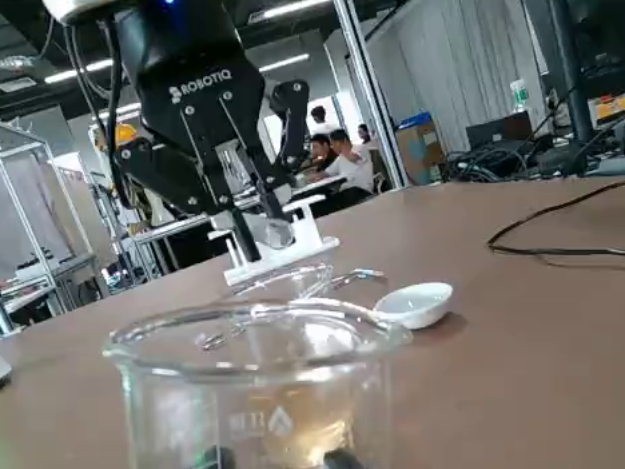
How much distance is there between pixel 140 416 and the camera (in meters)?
0.115

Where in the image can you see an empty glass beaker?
[266, 409]

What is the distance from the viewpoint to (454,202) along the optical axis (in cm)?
99.0

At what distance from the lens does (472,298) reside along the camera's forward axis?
0.463 metres

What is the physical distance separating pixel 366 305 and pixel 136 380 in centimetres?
43.7

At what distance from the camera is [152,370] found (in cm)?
11.2

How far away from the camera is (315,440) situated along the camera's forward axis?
116 mm

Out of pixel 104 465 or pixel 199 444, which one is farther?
pixel 104 465

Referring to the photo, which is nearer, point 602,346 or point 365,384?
point 365,384

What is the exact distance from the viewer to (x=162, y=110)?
306 millimetres

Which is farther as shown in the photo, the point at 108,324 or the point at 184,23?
the point at 108,324

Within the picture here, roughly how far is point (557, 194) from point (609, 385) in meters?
0.546

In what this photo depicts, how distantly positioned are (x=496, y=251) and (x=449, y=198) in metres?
0.506

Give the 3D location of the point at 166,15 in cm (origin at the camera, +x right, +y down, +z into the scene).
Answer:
(-8.1, -12.0, 29.3)

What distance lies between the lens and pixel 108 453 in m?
0.390

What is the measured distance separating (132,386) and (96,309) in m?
1.210

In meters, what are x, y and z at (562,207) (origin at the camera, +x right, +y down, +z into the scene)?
(0.324, -0.034, 0.670)

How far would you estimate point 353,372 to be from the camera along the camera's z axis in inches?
4.61
